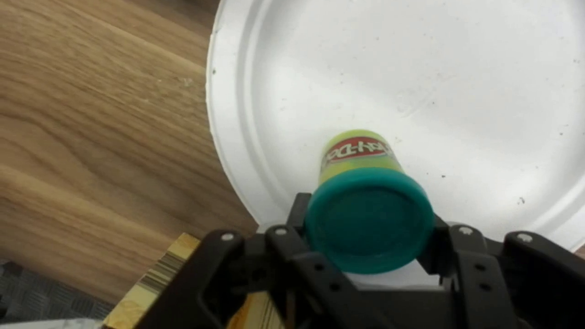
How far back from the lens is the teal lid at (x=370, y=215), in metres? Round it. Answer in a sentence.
Seen from the camera, the teal lid at (x=370, y=215) lies at a depth of 0.13 m.
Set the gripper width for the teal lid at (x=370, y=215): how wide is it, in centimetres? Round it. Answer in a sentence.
From the image, the width of the teal lid at (x=370, y=215) is estimated at 5 cm.
